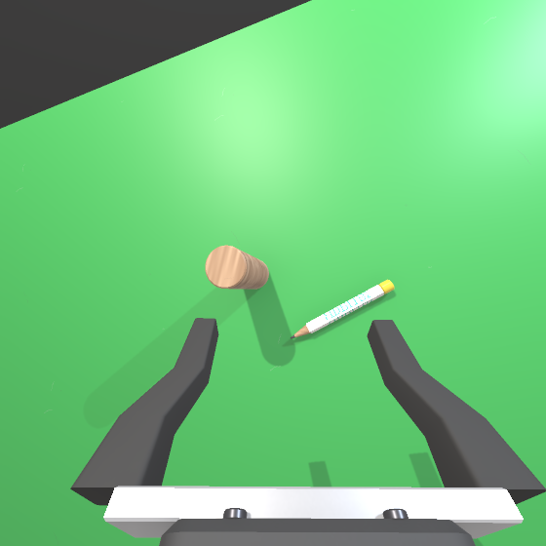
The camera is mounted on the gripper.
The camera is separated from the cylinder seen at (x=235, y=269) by 16.4cm.
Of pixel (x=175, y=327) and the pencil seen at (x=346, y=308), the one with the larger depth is pixel (x=175, y=327).
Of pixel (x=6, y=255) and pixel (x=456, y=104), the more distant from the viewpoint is pixel (x=6, y=255).
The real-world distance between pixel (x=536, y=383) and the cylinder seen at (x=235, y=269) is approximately 24.0cm.
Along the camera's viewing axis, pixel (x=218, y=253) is 16.7cm out.
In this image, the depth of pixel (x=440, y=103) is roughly 22.0cm.
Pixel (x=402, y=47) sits 22.9cm from the camera.
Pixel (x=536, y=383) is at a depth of 19.5cm.
